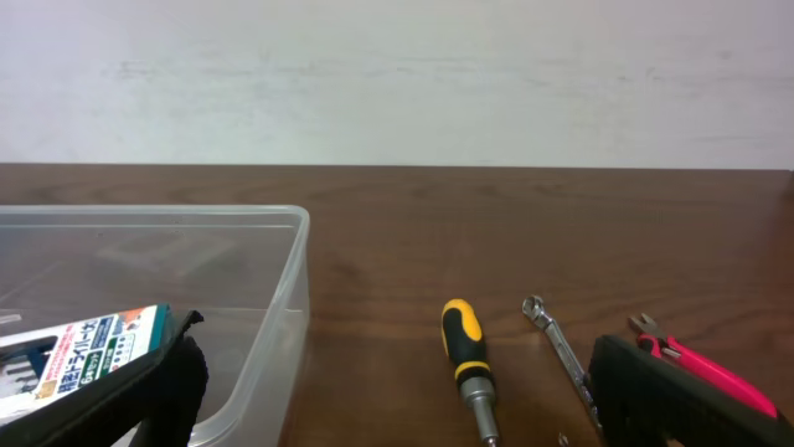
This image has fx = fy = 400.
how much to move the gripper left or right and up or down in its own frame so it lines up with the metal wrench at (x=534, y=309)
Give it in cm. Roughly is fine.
right by 12 cm, down by 14 cm
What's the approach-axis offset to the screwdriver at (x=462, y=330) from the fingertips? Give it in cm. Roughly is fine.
about 16 cm
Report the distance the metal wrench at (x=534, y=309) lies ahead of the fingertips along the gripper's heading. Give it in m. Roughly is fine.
about 0.21 m
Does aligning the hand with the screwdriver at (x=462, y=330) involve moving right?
yes
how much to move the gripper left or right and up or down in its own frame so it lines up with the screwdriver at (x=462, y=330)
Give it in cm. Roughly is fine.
right by 5 cm, down by 12 cm
